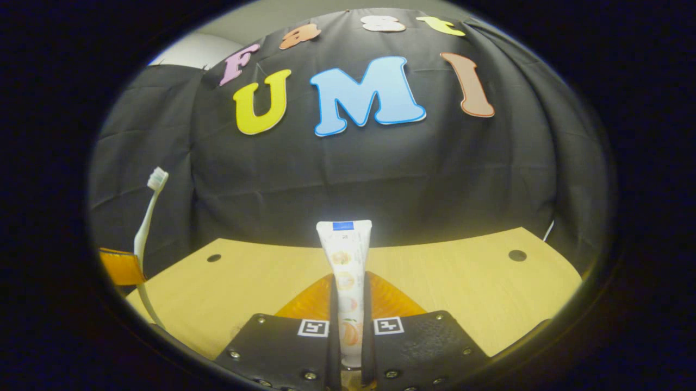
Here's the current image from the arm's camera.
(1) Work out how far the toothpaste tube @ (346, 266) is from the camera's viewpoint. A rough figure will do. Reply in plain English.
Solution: Depth: 14 centimetres.
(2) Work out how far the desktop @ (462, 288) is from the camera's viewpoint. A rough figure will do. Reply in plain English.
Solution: Depth: 24 centimetres.
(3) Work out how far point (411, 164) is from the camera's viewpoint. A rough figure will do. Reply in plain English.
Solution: Depth: 47 centimetres.
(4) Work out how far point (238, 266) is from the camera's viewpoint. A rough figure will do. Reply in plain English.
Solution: Depth: 35 centimetres.
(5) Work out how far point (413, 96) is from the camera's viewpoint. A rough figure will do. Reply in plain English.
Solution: Depth: 42 centimetres.
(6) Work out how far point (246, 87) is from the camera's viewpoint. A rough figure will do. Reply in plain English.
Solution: Depth: 55 centimetres.
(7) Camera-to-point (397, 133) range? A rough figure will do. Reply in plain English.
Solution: The depth is 46 centimetres.
